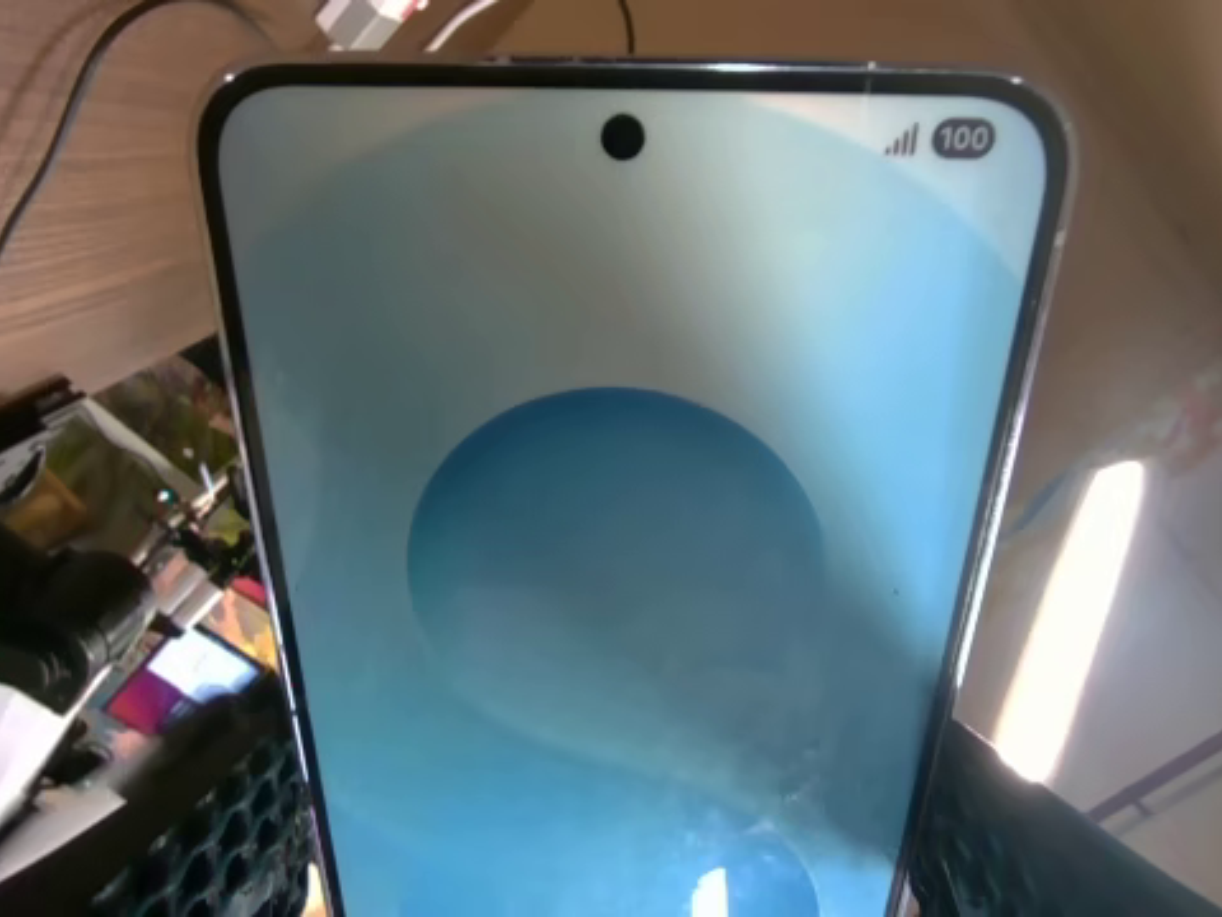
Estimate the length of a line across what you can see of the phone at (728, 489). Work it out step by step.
Actual size ≈ 7.0 cm
Edge pixels: (253, 489), (999, 489)
Size in pixels = 999 − 253 = 746 px
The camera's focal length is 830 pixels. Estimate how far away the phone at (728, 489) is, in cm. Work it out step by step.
Depth = focal length × actual size / size in pixels = 830 × 7.0 / 746 = 7.8 cm
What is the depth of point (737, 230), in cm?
7.0
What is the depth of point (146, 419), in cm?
225.0
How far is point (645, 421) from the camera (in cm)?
7.7
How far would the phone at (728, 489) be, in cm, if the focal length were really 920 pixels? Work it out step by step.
Depth = focal length × actual size / size in pixels = 920 × 7.0 / 746 = 8.6 cm
